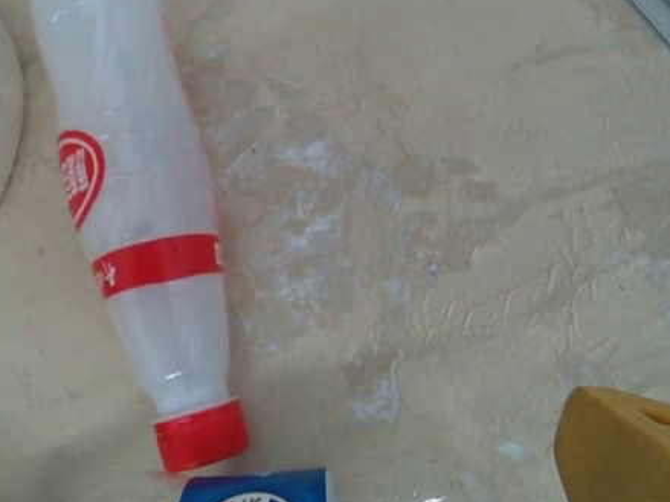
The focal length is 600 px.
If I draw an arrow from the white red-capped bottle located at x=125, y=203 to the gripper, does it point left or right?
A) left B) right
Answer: B) right
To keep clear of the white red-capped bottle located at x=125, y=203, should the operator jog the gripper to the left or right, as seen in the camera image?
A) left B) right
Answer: B) right
